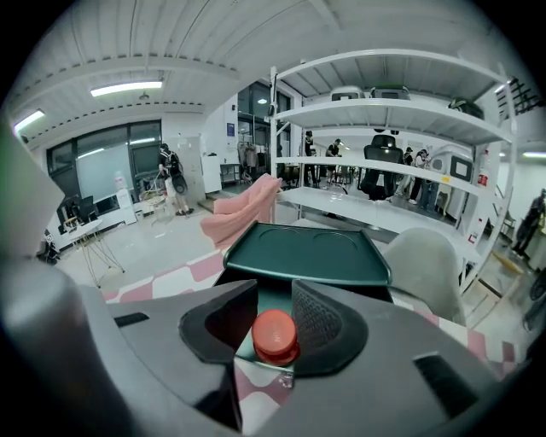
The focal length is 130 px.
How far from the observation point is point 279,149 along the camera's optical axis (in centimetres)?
288.5

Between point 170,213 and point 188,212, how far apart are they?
578 millimetres

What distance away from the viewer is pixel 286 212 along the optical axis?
2.094 metres

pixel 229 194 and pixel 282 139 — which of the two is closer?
pixel 229 194

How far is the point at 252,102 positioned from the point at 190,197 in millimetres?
4761

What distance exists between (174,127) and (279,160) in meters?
3.721

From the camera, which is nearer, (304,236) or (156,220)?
(304,236)

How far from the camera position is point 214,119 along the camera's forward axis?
3.338 metres

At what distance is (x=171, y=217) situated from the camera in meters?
2.594

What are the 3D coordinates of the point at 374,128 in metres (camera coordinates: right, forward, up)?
(1.033, 0.982, 0.926)

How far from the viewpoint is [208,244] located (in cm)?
171.5

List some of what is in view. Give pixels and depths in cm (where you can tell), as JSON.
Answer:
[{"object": "box", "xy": [307, 256], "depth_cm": 19.8}, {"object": "small bottle", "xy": [275, 335]}, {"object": "grey chair", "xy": [422, 260]}]

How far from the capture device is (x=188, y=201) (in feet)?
10.310

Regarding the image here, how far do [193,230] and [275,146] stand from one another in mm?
1946

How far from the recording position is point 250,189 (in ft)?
4.842

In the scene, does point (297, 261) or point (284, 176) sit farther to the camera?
point (284, 176)

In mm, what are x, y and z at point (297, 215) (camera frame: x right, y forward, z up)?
(335, 1962, 31)

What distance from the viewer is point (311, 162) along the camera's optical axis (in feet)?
3.345
